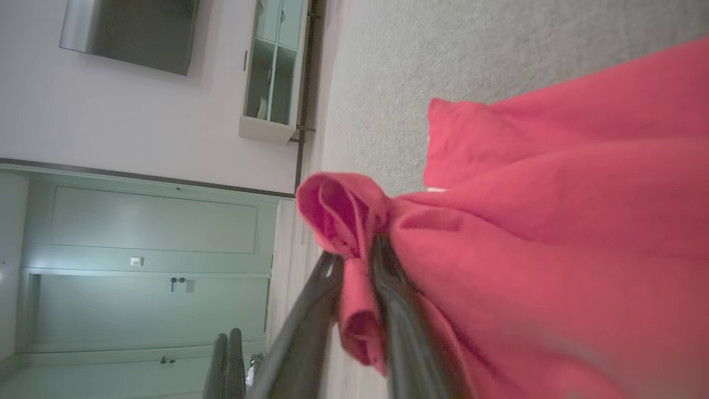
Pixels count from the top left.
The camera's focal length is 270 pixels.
The distance from the camera to the spot at pixel [130, 109] comes out to five feet.
